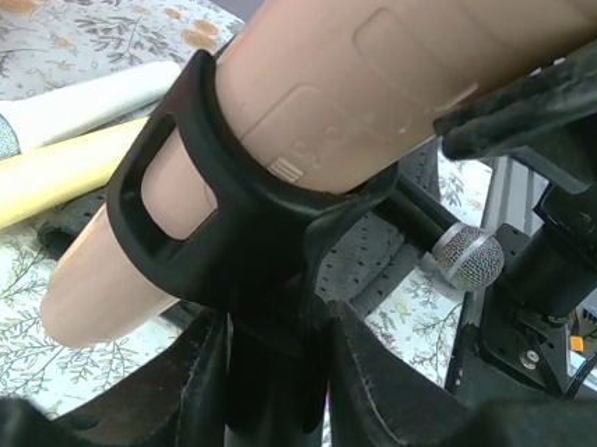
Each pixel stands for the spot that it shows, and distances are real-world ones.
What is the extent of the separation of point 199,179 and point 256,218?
0.041 ft

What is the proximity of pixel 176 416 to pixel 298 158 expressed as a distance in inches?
1.75

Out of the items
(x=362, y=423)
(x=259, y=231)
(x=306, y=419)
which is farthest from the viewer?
(x=306, y=419)

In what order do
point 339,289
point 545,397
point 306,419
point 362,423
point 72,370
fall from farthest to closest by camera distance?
1. point 545,397
2. point 339,289
3. point 72,370
4. point 306,419
5. point 362,423

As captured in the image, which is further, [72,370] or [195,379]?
[72,370]

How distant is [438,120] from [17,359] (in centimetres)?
26.3

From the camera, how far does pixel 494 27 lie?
0.256ft

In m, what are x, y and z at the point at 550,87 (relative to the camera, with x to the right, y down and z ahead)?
(0.031, -0.017, 0.075)

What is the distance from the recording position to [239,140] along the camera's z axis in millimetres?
100

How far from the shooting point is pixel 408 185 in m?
0.498

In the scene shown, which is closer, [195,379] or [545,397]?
[195,379]

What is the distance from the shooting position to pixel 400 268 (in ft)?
1.493

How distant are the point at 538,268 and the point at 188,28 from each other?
428 mm

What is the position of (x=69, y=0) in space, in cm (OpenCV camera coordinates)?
(-22.3, -21.7, 58.1)

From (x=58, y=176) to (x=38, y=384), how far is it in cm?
11.7

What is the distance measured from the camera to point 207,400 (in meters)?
0.092

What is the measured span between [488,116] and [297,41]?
29 millimetres

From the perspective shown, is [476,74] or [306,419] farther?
[306,419]

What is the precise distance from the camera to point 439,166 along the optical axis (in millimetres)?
641

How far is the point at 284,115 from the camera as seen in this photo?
0.094 m

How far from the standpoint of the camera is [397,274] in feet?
1.471

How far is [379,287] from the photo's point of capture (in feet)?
1.394

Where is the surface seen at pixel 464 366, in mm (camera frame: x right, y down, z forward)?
(115, 99, 416)
